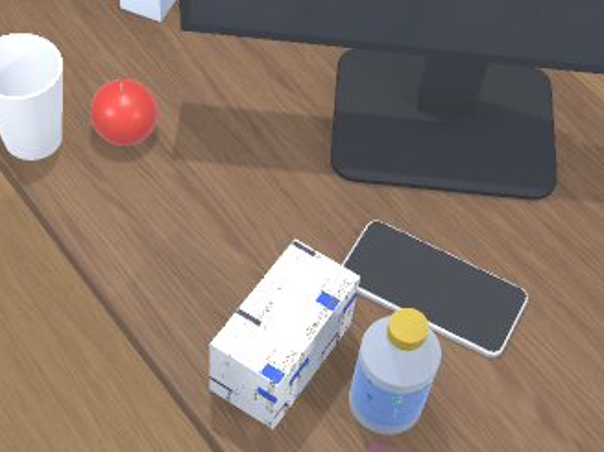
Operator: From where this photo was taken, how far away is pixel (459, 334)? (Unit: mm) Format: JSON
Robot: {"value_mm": 962}
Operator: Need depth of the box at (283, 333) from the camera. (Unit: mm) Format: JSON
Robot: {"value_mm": 866}
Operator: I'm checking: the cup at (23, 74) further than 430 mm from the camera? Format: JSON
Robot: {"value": true}
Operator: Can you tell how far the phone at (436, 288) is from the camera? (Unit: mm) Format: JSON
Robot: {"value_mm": 987}
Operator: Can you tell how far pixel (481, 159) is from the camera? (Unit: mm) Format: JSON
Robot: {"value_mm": 1072}
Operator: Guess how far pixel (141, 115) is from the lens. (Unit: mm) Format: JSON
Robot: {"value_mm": 1027}
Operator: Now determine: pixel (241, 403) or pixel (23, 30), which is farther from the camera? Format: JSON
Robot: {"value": "pixel (23, 30)"}
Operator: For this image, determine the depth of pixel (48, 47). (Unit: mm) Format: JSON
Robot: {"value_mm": 999}
